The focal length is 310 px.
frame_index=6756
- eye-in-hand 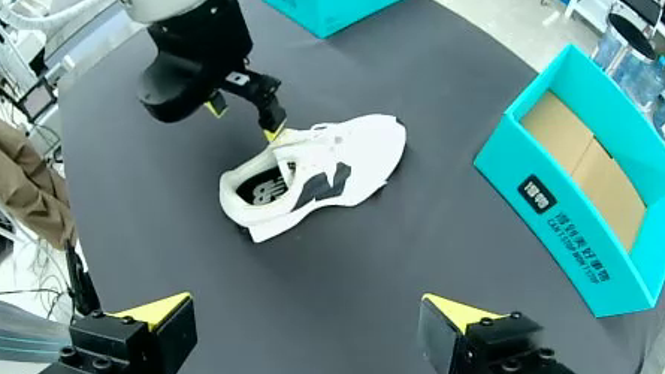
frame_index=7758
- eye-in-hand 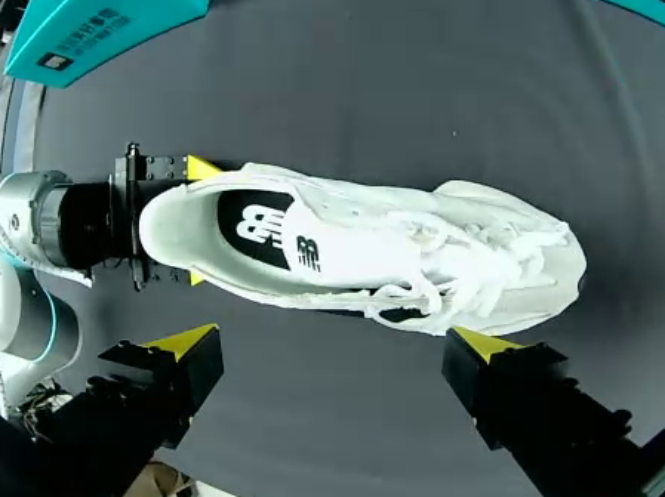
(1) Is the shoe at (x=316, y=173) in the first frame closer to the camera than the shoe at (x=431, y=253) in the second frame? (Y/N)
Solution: N
